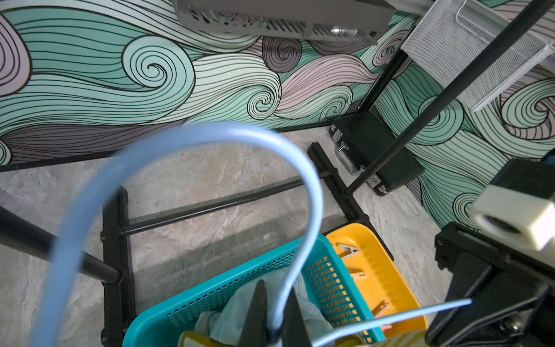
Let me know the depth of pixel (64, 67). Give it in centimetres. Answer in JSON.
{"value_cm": 36.6}
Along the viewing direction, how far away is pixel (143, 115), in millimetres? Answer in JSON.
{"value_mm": 494}
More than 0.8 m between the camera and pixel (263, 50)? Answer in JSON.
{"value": false}
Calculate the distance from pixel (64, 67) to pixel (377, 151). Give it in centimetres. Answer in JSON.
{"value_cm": 81.7}
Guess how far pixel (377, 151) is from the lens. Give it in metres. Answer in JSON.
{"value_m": 0.669}
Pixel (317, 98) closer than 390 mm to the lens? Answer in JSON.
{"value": false}
